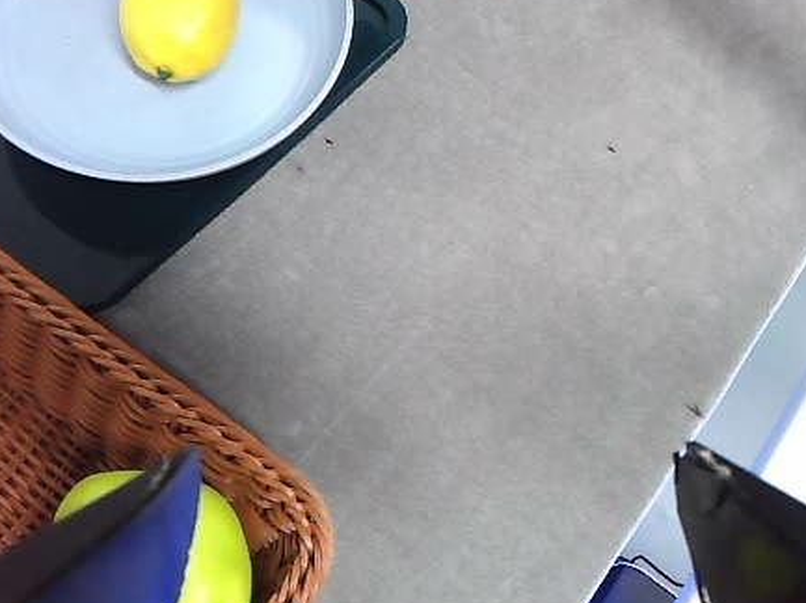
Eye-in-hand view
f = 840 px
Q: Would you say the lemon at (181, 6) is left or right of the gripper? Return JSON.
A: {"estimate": "left"}
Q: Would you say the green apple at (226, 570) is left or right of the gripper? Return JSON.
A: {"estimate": "left"}
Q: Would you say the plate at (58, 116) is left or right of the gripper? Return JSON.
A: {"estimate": "left"}
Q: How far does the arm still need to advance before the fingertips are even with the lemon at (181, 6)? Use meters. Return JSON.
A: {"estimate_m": 0.351}
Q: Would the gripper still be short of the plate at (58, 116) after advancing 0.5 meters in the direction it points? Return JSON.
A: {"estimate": false}
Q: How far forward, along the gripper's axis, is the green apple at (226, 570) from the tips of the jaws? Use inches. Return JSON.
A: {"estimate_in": 5.9}
